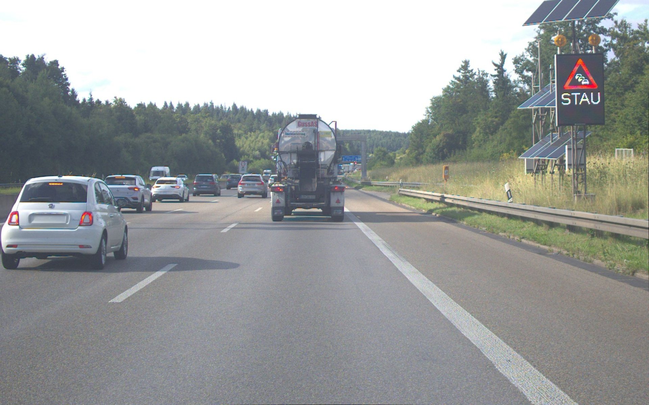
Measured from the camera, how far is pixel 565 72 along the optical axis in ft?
108

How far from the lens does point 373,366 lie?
30.5 ft

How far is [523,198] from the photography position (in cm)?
3209

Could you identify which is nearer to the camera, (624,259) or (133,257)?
(624,259)

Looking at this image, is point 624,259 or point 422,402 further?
point 624,259

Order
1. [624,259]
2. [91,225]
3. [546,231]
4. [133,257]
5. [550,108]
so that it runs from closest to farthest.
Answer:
[91,225], [624,259], [133,257], [546,231], [550,108]

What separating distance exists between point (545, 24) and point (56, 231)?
2045 cm

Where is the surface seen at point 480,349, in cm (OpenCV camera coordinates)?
(139, 132, 1020)

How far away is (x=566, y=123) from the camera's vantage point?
37.0 meters

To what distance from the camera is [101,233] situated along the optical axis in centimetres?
1764

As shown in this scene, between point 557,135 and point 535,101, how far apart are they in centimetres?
168

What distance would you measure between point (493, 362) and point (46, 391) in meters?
3.58

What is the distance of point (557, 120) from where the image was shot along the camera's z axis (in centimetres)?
3990

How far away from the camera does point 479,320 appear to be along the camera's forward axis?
12292 mm

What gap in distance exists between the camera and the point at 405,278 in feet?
56.6

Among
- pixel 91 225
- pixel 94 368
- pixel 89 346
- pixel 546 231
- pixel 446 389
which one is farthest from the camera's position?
pixel 546 231

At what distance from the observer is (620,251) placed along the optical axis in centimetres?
2073

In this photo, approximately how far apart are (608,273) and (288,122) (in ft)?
69.0

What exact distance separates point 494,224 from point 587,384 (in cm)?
2511

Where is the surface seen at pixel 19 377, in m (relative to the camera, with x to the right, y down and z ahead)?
(-2.26, 1.33, 8.64)

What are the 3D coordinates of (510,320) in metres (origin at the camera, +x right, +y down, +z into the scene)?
(2.00, 1.29, 12.29)

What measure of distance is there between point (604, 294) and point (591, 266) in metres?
4.92

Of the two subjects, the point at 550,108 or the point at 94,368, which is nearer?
the point at 94,368
